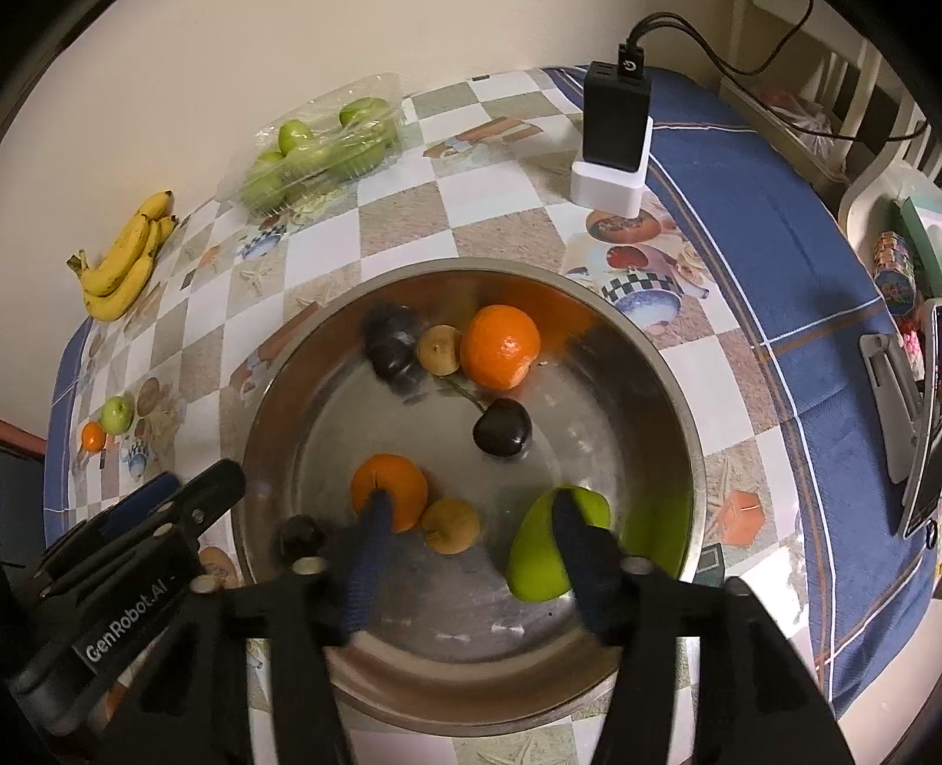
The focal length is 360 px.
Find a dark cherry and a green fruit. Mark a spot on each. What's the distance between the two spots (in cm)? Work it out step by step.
Dark cherry: at (501, 431), depth ≈ 16.3 cm
Green fruit: at (537, 577), depth ≈ 13.2 cm
Difference in the image plane ≈ 5.9 cm
Depth difference = 16.3 - 13.2 = 3.1 cm
Total distance = √(difference in the image plane² + depth difference²) = √(5.9² + 3.1²) = 6.7 cm
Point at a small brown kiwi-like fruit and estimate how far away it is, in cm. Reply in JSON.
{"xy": [449, 524], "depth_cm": 15.3}
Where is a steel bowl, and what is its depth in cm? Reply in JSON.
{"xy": [453, 657], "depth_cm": 15.4}
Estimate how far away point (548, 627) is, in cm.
15.1
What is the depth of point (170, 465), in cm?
22.8
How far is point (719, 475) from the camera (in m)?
0.153
